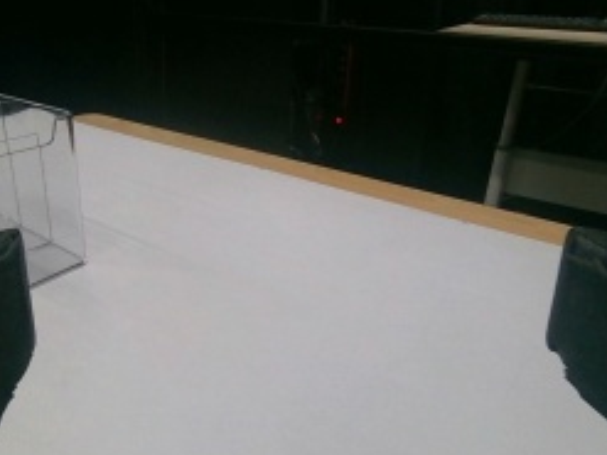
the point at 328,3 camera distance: 2.053 m
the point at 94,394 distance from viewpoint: 0.238 m
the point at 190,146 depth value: 0.654 m
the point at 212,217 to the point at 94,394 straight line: 0.207 m
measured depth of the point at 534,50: 1.124 m
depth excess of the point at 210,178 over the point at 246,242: 0.117 m
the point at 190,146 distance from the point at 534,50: 0.806 m
